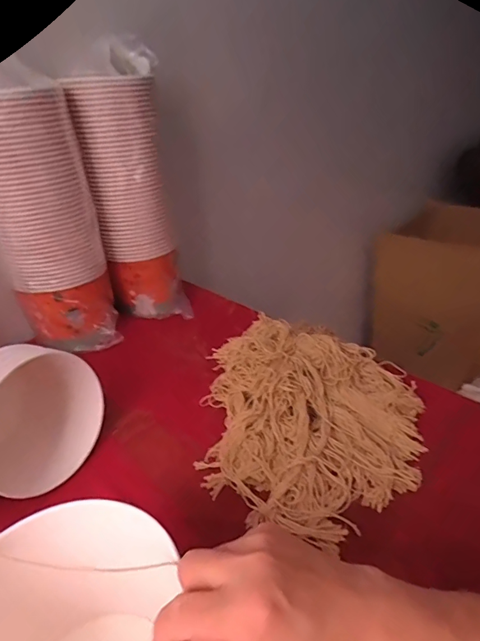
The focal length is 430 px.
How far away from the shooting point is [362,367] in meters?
0.615

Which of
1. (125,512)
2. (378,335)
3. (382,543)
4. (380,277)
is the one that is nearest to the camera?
(125,512)

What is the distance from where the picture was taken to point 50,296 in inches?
28.54

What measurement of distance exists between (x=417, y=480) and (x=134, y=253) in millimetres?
589

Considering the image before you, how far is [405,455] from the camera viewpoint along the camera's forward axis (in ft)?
1.683

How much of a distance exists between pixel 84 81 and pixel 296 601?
75.2cm

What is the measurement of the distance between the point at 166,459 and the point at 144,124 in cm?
54.5

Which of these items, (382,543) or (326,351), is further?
(326,351)

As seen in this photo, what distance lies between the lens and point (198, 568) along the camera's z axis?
0.853 ft

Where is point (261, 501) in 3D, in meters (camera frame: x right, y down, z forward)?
(0.024, 0.200, 0.473)

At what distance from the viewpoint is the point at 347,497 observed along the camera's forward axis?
0.467 meters

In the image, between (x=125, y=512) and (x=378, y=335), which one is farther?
(x=378, y=335)

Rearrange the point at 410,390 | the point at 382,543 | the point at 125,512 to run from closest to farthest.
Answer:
1. the point at 125,512
2. the point at 382,543
3. the point at 410,390

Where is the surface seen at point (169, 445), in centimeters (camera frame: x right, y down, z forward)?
(-9.5, 16.7, 57.1)

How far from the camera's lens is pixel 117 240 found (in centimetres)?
78.8

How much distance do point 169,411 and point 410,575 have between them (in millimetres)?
361

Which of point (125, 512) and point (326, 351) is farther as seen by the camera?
point (326, 351)

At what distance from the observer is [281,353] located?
1.903 ft

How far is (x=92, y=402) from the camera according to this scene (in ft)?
1.792

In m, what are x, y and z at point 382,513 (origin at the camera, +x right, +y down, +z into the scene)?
(0.149, 0.202, 0.448)

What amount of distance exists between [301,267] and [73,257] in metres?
1.149

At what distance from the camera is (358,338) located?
1814mm

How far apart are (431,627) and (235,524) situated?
22.5 centimetres
